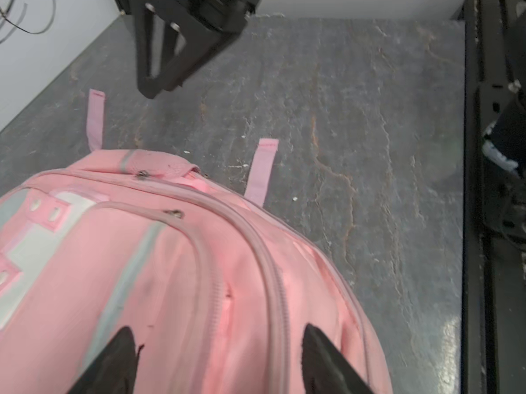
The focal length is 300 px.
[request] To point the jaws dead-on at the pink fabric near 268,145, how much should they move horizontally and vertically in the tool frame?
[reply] right: 68 millimetres, down: 59 millimetres
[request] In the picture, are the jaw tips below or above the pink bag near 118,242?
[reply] below
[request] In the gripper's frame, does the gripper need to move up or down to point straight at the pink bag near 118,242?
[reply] down
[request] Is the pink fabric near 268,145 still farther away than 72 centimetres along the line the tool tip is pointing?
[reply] no
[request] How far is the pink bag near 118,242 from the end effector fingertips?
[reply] 134 millimetres
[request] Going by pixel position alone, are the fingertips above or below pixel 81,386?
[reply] above
